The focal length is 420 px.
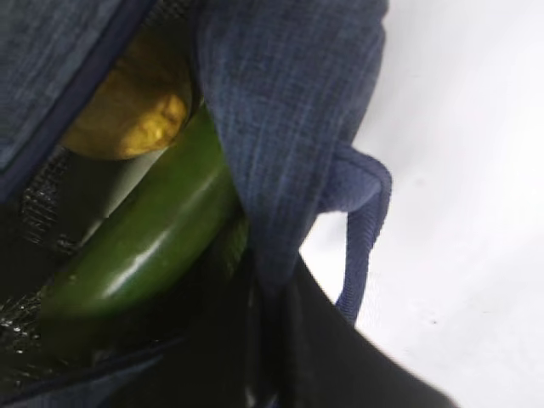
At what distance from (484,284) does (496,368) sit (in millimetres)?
67

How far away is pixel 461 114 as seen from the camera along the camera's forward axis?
0.981 feet

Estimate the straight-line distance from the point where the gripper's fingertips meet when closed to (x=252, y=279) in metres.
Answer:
0.024

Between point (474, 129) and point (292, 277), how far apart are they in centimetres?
25.3

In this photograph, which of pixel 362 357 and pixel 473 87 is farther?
pixel 473 87

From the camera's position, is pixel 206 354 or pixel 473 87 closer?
pixel 206 354

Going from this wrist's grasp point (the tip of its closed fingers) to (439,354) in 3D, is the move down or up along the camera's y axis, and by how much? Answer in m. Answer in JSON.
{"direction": "down", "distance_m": 0.099}

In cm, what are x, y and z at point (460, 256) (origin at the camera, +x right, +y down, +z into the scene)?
(13.7, 5.0, 30.9)

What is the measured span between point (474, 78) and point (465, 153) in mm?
53

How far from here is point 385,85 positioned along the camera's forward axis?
0.296 metres

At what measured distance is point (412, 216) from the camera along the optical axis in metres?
0.305

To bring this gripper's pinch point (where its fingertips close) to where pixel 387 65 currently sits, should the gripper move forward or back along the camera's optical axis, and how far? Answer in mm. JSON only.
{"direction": "forward", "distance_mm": 173}

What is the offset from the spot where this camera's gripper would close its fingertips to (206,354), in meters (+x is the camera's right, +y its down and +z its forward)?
(-0.010, 0.002, -0.051)

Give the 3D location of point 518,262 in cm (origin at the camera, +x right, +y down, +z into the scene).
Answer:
(18.1, 5.4, 31.0)

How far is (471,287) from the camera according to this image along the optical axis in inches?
12.28

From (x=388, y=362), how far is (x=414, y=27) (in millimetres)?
276

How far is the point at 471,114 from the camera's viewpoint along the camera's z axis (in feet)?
0.981

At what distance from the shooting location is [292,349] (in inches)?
2.87

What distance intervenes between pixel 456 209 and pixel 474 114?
0.069m

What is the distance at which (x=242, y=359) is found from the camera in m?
0.068

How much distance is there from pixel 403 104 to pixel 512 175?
95 mm

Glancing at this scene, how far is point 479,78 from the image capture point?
0.297m

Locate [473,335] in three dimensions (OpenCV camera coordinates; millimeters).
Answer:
(150, 110, 315)

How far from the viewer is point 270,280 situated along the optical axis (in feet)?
0.333
